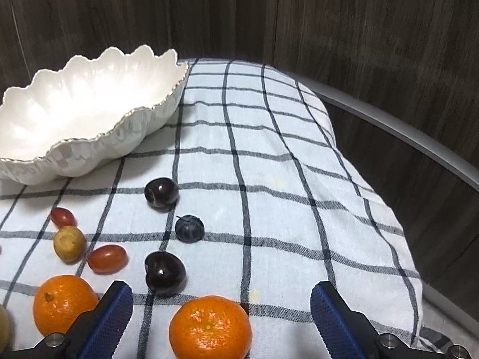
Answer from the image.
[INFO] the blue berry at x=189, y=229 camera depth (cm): 19.6
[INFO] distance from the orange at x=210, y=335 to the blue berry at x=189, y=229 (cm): 8.8
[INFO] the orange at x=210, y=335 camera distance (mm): 123
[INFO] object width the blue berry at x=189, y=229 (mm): 22
